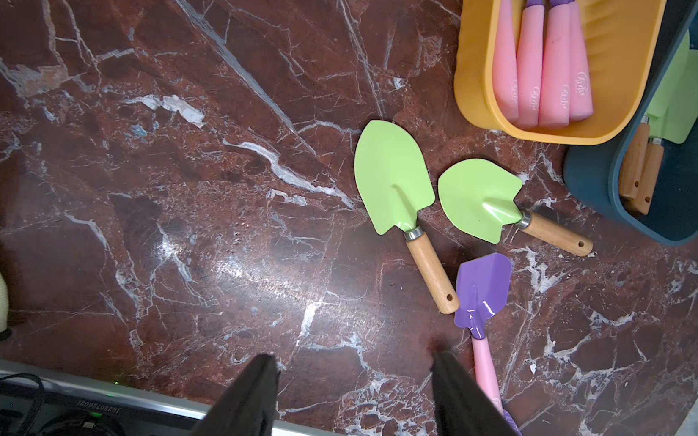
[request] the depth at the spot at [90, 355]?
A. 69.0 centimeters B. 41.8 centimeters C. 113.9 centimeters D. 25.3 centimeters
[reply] D
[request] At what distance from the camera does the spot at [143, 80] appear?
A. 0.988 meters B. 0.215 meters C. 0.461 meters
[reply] B
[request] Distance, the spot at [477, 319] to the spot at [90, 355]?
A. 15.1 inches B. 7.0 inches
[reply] A
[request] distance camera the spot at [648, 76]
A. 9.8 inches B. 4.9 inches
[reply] A
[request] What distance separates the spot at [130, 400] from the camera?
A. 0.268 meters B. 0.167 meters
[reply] A
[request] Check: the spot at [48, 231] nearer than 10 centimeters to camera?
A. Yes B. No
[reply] B
